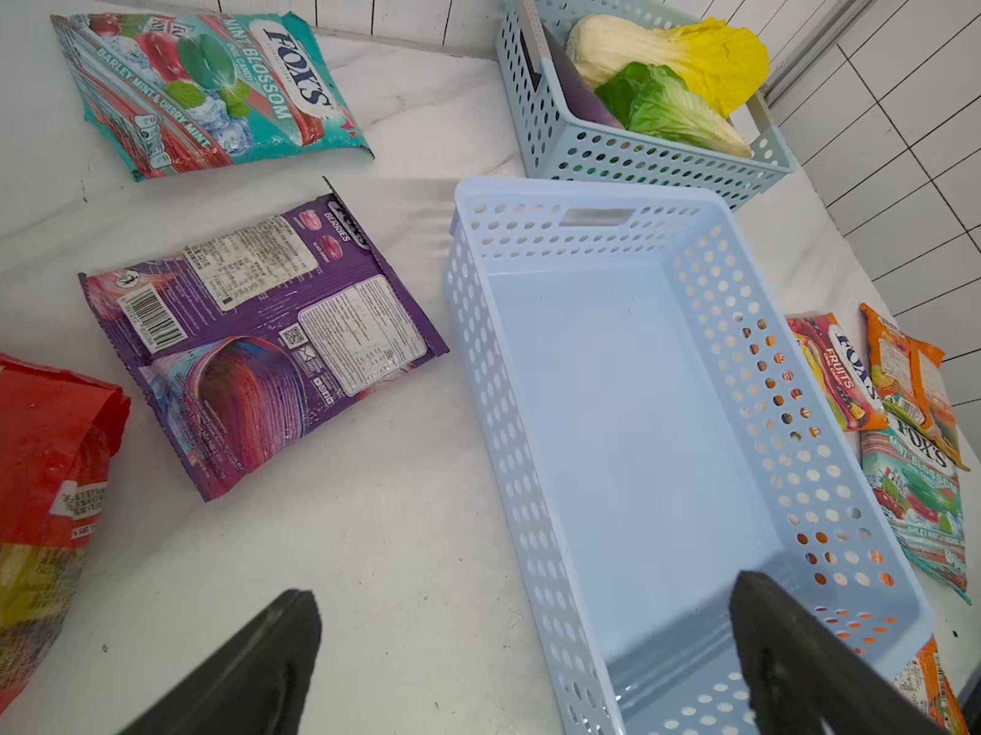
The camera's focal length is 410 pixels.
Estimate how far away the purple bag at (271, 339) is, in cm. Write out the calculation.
Real span ≈ 12.0 cm
Opposite edges: (209, 241), (324, 421)
Apparent span = √((324 - 209)² + (421 - 241)²) = 214 px
Depth = focal length · real span / apparent span = 410 · 12.0 / 214 = 23.0 cm
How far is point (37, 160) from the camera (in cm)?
24.3
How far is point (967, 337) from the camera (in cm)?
56.1
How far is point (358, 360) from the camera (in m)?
0.250
